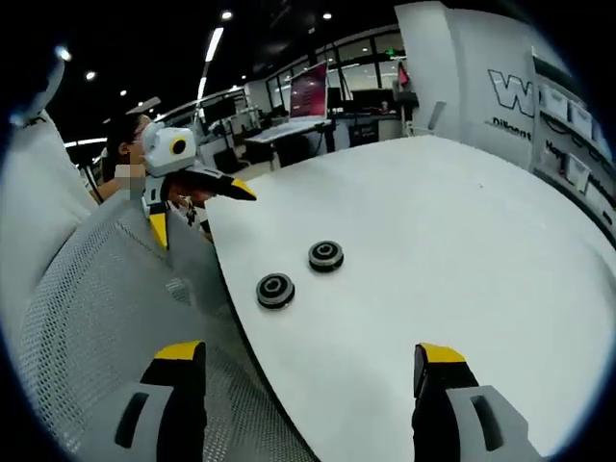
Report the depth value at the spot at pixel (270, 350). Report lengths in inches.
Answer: Depth: 7.0in.
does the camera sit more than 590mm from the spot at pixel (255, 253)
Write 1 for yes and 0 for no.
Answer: 0
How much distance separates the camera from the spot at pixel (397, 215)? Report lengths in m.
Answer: 0.322m from the camera.
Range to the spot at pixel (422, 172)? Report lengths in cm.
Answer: I'd say 46.4cm.
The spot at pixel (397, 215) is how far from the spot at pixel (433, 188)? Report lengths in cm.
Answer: approx 17.0cm
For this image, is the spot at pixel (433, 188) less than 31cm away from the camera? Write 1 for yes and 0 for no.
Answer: 0
